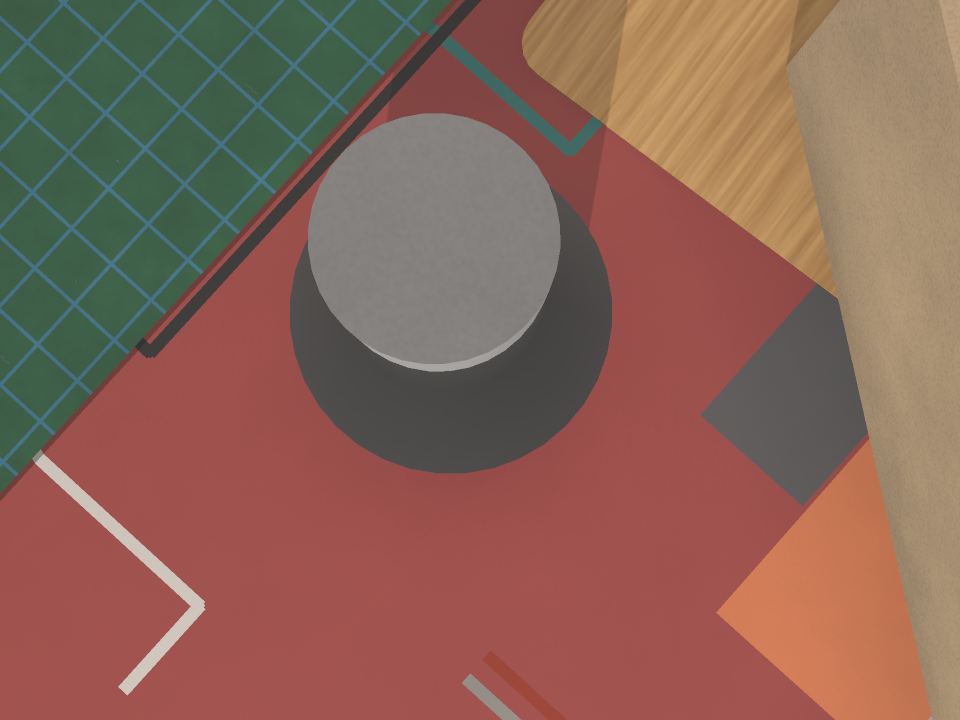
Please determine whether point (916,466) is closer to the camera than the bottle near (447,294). no
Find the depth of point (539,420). The distance between the lens and point (539,420) is 0.244 meters.
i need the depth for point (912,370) Point (912,370) lies at roughly 0.342 meters from the camera.
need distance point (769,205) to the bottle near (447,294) The segment joining point (769,205) and the bottle near (447,294) has a length of 0.251 meters.
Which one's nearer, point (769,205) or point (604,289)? Looking at point (769,205) and point (604,289), what sits nearer the lens is point (604,289).
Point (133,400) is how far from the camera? Seen from the camera, point (133,400) lies at a depth of 0.394 meters.
